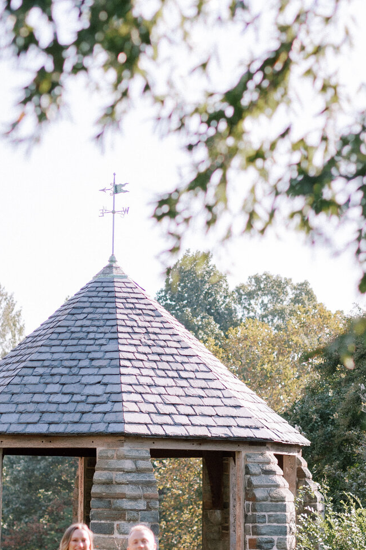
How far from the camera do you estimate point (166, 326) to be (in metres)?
12.7

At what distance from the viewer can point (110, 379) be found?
1104cm

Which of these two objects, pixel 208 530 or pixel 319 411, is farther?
pixel 319 411

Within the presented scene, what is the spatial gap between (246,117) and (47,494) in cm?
2626

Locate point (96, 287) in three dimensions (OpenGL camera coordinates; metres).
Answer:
(-1.21, -0.18, -13.07)

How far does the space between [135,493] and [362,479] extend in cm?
745

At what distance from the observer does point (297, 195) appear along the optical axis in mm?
3737

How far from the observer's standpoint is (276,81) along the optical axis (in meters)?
4.94

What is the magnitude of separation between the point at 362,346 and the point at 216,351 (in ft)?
42.1

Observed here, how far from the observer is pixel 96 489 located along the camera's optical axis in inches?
401

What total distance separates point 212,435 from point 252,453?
81cm

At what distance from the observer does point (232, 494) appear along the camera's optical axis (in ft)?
40.7

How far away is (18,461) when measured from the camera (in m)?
32.0

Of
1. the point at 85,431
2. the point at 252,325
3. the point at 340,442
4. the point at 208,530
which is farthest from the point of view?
the point at 252,325

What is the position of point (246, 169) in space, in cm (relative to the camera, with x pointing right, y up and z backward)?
(34, 57, -509)

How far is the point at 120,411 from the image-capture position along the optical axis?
10.4m

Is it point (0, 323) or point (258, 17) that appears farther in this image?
point (0, 323)

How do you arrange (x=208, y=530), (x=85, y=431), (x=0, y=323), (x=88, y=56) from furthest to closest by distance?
(x=0, y=323), (x=208, y=530), (x=85, y=431), (x=88, y=56)

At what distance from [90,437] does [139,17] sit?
673 cm

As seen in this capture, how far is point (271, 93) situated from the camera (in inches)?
196

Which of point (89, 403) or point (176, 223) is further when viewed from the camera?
point (89, 403)

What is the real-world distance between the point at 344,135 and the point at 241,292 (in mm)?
43725

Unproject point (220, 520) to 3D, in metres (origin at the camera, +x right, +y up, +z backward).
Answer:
(0.59, -3.84, -14.54)
